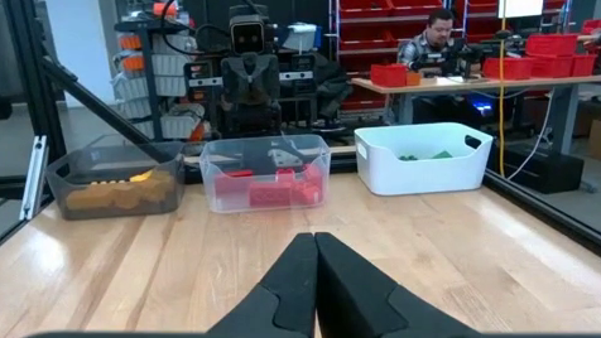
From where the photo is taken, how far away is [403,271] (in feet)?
1.395

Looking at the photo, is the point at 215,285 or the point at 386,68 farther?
the point at 386,68

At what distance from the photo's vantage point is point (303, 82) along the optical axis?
57.9 cm

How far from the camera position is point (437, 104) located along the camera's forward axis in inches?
112.81

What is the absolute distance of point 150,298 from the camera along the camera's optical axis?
386 mm

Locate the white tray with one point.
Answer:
[422,157]

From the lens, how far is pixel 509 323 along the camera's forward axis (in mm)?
348

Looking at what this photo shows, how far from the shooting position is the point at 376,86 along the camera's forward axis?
2.466m

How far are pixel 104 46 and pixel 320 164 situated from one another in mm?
4121

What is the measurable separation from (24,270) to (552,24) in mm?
4660

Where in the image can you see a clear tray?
(268, 150)

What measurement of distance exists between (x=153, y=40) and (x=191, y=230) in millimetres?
2098

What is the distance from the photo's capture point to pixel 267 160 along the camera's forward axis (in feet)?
2.315

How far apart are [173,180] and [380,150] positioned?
302 millimetres

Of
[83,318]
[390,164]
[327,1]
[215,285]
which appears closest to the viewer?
[83,318]

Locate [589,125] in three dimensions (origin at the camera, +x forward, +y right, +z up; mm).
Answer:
(3401, 2281, 343)

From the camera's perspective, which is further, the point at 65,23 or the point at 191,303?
the point at 65,23

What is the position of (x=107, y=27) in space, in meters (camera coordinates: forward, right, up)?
(3.984, -1.924, 1.417)

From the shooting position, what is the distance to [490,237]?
0.494 m
